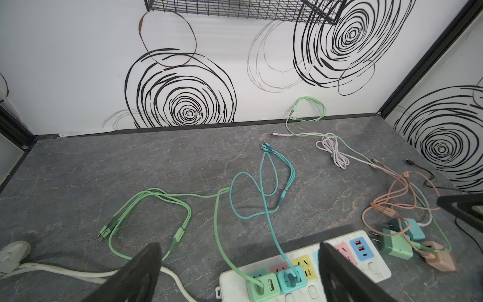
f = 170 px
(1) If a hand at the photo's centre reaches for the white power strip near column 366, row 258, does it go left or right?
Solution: Right.
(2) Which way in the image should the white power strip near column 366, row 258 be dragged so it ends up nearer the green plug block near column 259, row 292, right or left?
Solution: Left.
